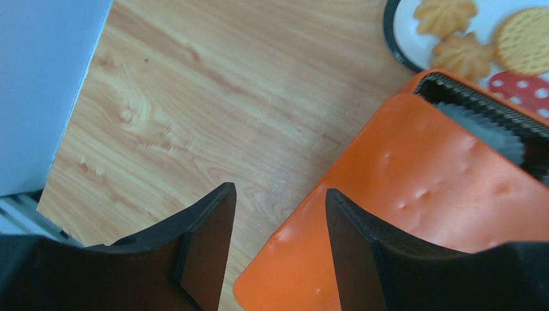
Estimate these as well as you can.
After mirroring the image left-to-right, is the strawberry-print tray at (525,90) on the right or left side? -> left
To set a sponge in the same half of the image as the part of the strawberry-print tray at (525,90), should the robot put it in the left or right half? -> right
